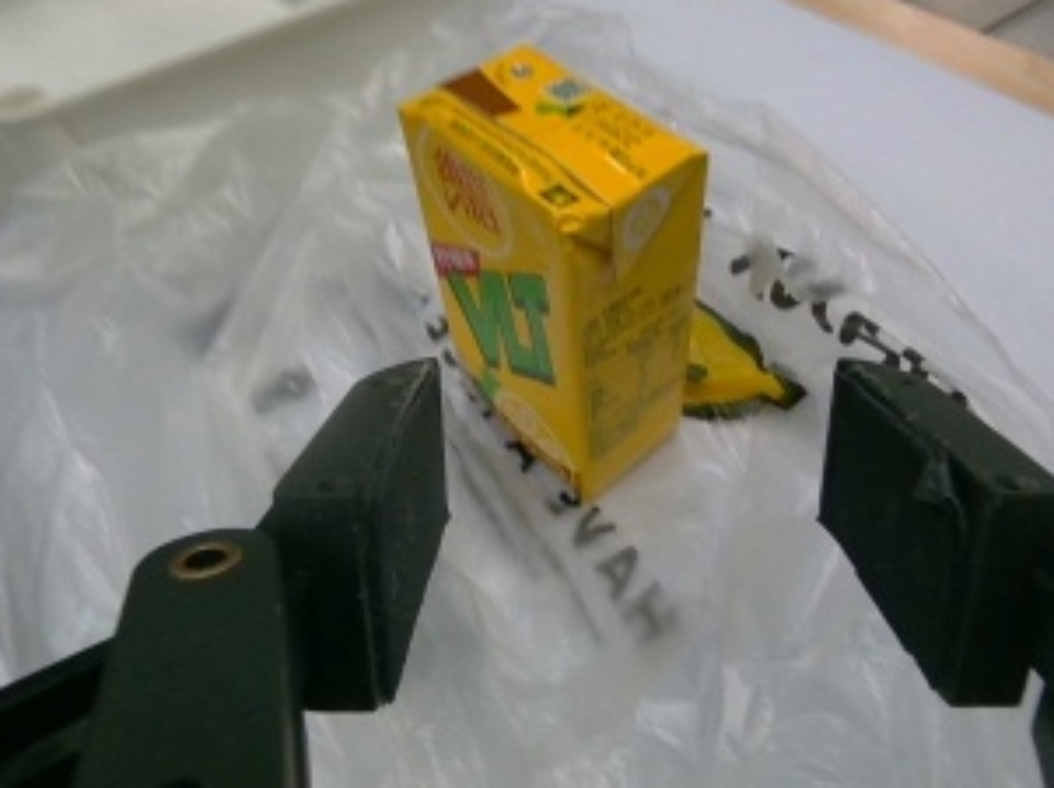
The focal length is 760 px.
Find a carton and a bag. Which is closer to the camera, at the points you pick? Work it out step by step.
Carton: pixel (555, 236), depth ≈ 15.4 cm
Bag: pixel (117, 376), depth ≈ 19.1 cm
Compare the depths: 15.4 < 19.1
Closer to the camera: carton
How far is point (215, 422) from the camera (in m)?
0.240
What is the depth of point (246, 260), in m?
0.258
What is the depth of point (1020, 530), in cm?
7.3
